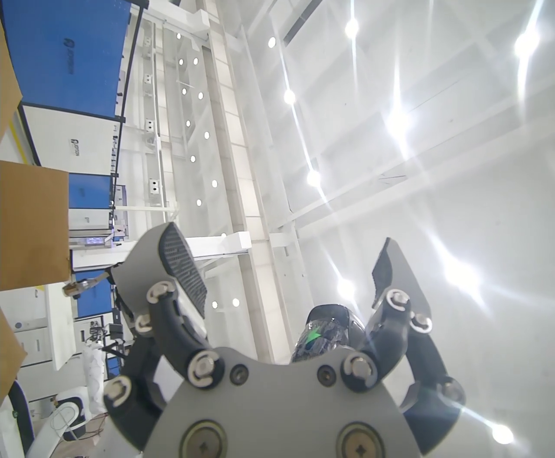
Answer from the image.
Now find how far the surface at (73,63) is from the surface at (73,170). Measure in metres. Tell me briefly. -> Around 1.92 metres.
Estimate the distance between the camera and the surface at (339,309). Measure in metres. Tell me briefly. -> Depth: 0.57 metres.
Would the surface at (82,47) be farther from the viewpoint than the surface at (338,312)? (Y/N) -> Y.
